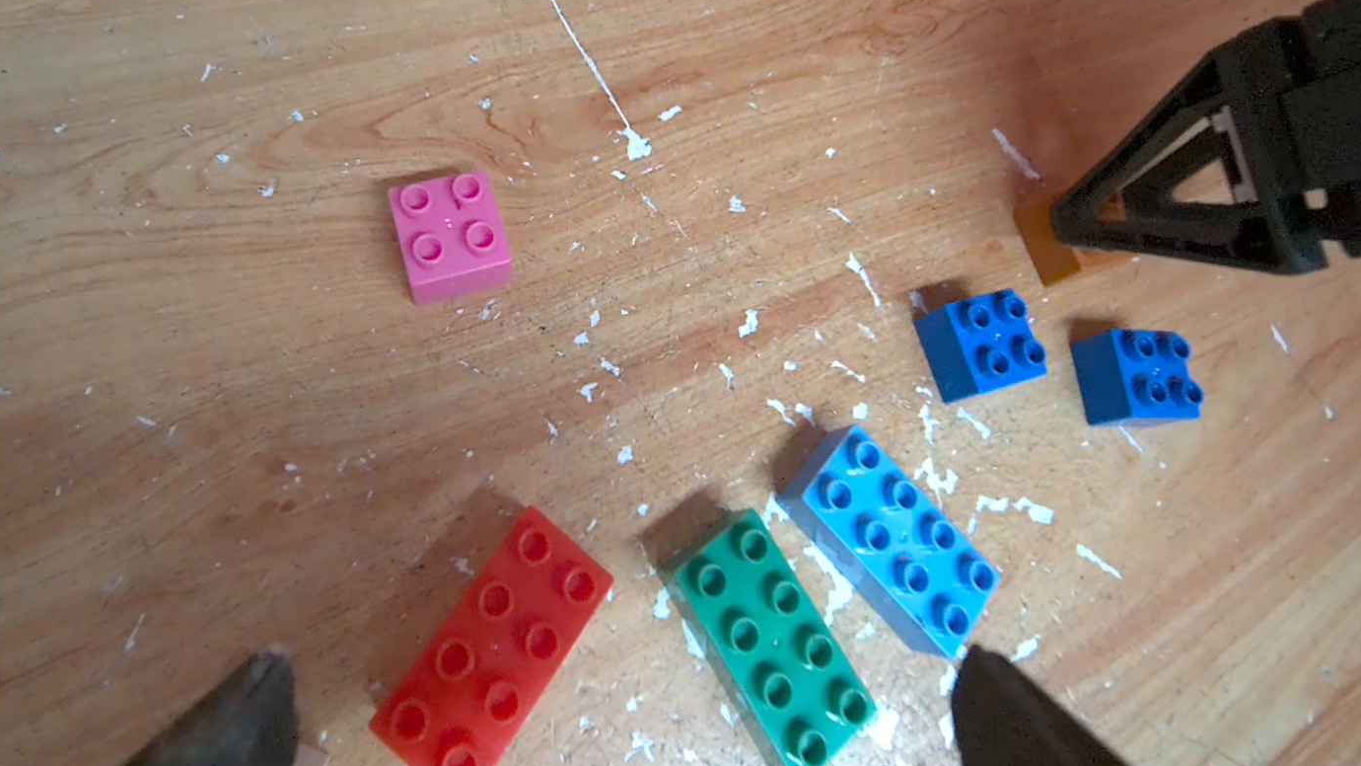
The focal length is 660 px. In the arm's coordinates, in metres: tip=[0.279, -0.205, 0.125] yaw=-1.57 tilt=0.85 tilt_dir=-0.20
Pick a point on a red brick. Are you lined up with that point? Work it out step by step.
Red brick: pixel (493, 660)
Going straight down, the gripper lands at: (542, 636)
Error right in the image: about -0.012 m
Error up in the image: about -0.005 m
Image right, in the arm's axes = (cos(yaw), sin(yaw)) = (cos(-1.57), sin(-1.57)) = (0.001, -1.000)
Image up, in the arm's axes = (-sin(yaw), cos(yaw)) = (1.000, 0.001)
Move = error right * image right + error up * image up = -0.012 * (0.001, -1.000) + (-0.005) * (1.000, 0.001) = (-0.005, 0.012) m
Target = tip + move = (0.279, -0.205) + (-0.005, 0.012) = (0.274, -0.193) m
Distance to move = sqrt((-0.005)^2 + 0.012^2) = 0.013 m
Lined up (within 0.02 m)? 0.013 < 0.02, so yes
